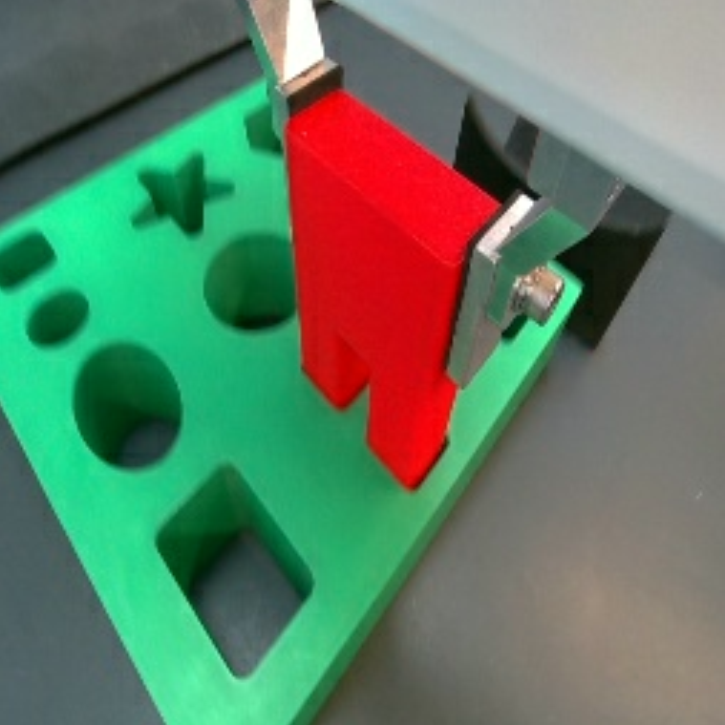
[request] Which of the two, pixel (84,187) or pixel (287,333), is further from the camera? Answer in a sentence.
[reply] Pixel (84,187) lies farther out.
[request] What is the distance between pixel (287,333) and pixel (107,113), measured point to point (metres)? Tell me briefly.
[reply] Best guess: 0.280 m.
[request] how far past pixel (181,474) is pixel (224,560), depth-wise
Answer in metres. Tell me briefly.
[reply] 0.035 m, approximately.
[request] distance pixel (224,560) and pixel (84,187)
Answer in metres. Answer in a sentence.
[reply] My estimate is 0.171 m.
[request] How far is pixel (173,348) from me, looking through this camera (metres)? Tell me briefly.
[reply] Close to 0.196 m.
[request] What's the spatial distance between pixel (568,296) and pixel (173,348) (metres)? Tell me briefly.
[reply] Just about 0.191 m.
[request] Pixel (107,113) and pixel (568,296): which is further from the camera? Answer in a sentence.
[reply] Pixel (107,113) is the more distant one.
